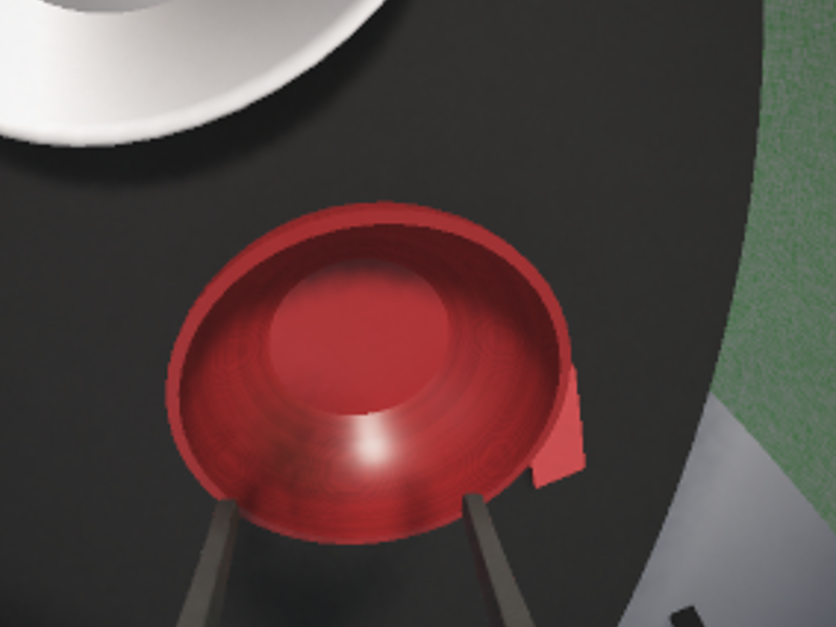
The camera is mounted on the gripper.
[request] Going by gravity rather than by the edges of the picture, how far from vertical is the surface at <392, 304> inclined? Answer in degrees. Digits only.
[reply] 90
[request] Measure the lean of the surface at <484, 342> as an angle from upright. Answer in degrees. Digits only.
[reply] 47
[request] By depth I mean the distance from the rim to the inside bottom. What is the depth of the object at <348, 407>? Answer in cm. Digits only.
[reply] 4.3
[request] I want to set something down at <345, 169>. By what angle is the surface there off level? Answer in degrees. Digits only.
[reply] 0
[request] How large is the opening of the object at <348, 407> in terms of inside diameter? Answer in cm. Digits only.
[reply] 12.5
